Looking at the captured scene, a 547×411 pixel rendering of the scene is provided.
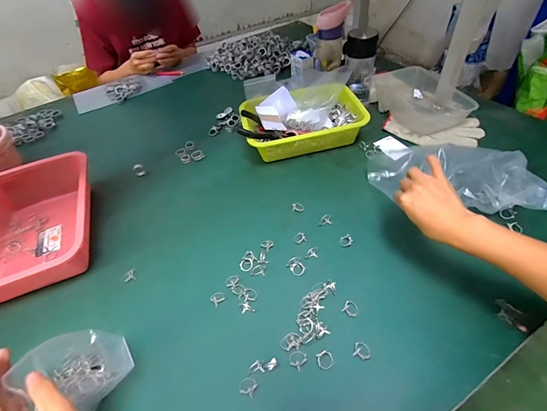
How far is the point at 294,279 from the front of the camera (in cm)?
48.2

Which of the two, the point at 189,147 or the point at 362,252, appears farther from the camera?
the point at 189,147

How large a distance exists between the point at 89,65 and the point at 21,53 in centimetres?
89.5

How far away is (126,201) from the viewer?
65.1 cm

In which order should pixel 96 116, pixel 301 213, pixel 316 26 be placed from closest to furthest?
pixel 301 213, pixel 316 26, pixel 96 116

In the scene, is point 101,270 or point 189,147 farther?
point 189,147

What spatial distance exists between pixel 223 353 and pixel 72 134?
2.556 ft

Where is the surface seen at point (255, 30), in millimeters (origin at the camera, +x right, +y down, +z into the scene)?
(-134, -1283, 2233)

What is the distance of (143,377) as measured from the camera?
39.5cm

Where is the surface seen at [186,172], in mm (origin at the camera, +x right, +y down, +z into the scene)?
(-201, -76, 702)

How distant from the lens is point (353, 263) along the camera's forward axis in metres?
0.493

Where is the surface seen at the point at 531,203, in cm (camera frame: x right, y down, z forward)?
(38.8, -0.3, 45.7)

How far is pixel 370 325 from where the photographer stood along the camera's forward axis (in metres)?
0.424

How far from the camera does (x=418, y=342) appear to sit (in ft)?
1.324

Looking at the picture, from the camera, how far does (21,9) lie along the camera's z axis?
1.530 meters

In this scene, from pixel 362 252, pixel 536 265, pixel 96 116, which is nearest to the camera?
pixel 536 265

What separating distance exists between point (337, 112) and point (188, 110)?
17.31 inches

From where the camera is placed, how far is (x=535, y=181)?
0.463m

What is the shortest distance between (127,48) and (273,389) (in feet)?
4.082

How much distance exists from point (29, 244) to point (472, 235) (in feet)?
2.416

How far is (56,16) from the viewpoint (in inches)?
62.60

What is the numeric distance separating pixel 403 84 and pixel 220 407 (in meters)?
0.843
